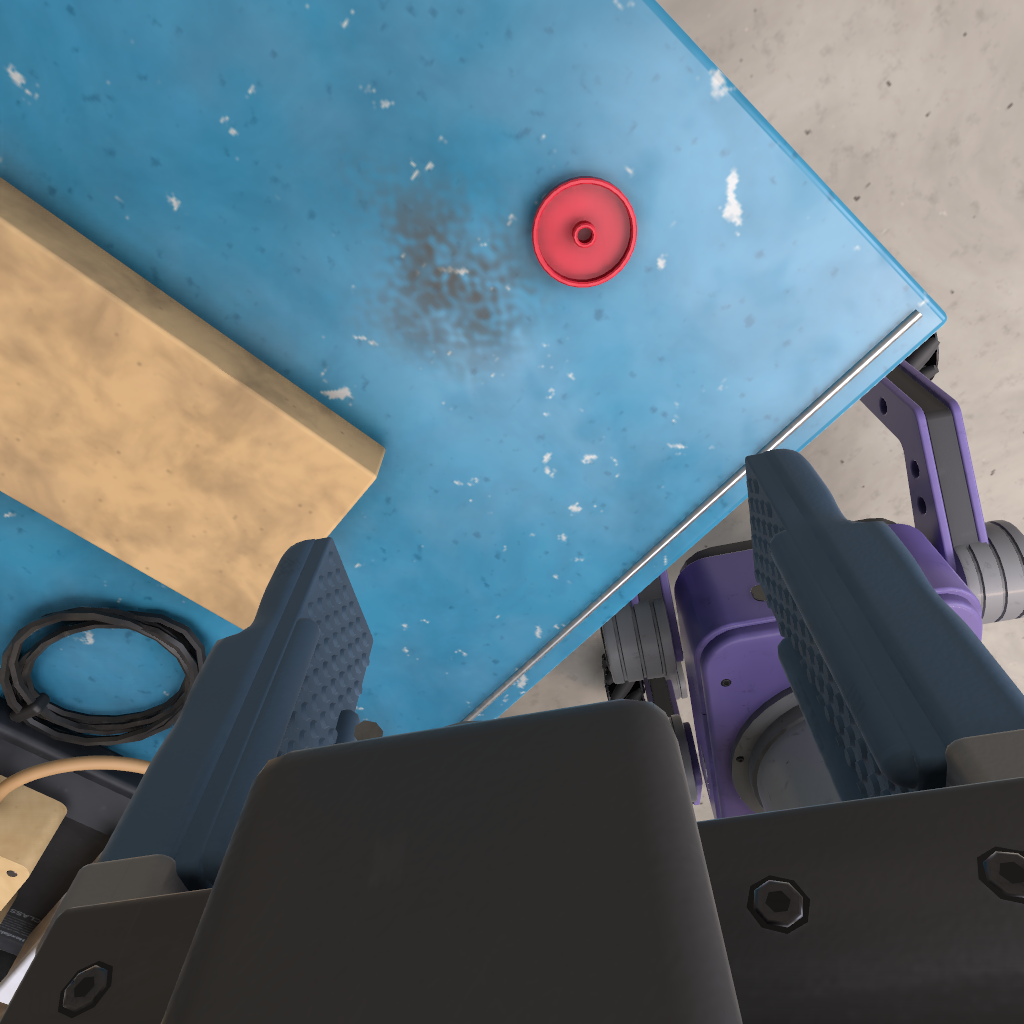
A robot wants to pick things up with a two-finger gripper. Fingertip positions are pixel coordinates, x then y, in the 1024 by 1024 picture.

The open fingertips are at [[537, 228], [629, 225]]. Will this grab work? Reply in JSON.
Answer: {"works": false, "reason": "too_narrow"}

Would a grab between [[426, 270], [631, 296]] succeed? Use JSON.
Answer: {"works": false, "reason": "slips"}

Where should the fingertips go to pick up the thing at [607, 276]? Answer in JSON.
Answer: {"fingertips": [[510, 265], [660, 197]]}

